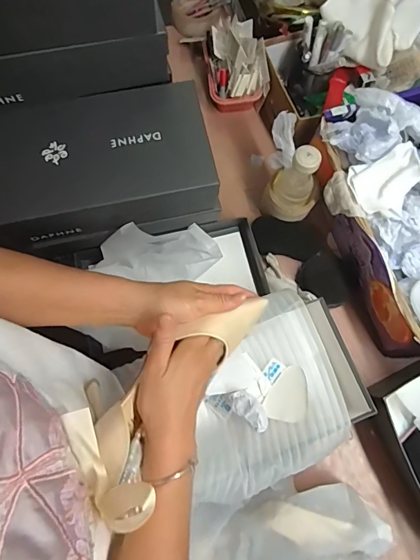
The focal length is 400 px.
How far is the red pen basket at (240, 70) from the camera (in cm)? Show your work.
Endpoints: (229, 16), (242, 111)
Actual size ≈ 18.7 cm
Size in pixels = √((242 - 229)² + (111 - 16)²) = 96 px
Distance from the camera = focal length × actual size / size in pixels = 400 × 18.7 / 96 = 77.9 cm
